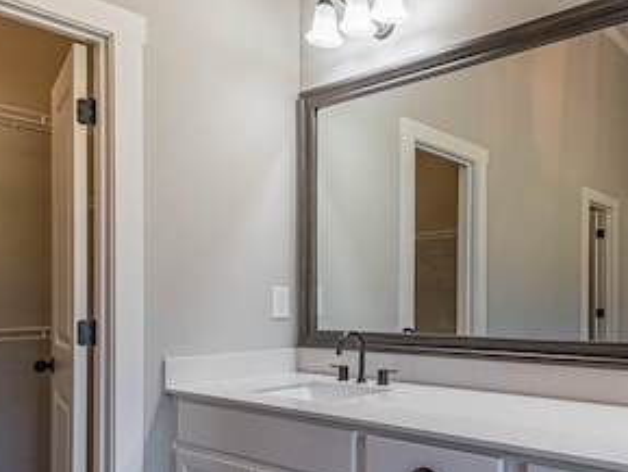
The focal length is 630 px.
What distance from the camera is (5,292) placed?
351cm

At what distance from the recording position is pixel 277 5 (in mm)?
2710

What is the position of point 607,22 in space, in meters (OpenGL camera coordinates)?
(0.85, 0.62, -1.76)

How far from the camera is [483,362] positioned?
1.98 meters

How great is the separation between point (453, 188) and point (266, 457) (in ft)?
3.53

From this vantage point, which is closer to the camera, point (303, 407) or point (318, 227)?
point (303, 407)

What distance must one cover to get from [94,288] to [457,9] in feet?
4.95

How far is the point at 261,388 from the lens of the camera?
221cm

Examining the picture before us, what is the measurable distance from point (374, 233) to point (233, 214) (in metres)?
0.52

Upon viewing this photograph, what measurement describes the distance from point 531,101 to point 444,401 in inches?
38.7

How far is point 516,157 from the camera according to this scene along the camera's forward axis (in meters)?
2.01

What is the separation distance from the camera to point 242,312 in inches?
97.4

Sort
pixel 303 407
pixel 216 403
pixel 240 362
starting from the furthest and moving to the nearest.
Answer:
1. pixel 240 362
2. pixel 216 403
3. pixel 303 407

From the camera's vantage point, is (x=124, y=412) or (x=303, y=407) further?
(x=124, y=412)

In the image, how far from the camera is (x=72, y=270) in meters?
2.28

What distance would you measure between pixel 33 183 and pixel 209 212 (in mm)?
1588

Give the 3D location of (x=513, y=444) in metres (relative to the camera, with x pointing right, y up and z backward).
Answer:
(0.41, -0.43, -1.20)

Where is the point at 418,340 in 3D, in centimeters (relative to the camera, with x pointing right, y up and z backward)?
(38, -37, -220)

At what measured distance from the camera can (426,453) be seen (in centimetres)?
139

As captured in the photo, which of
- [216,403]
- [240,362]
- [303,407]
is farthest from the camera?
[240,362]

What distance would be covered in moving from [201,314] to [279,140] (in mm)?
765

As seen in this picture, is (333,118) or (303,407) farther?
(333,118)

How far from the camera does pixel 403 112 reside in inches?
93.7
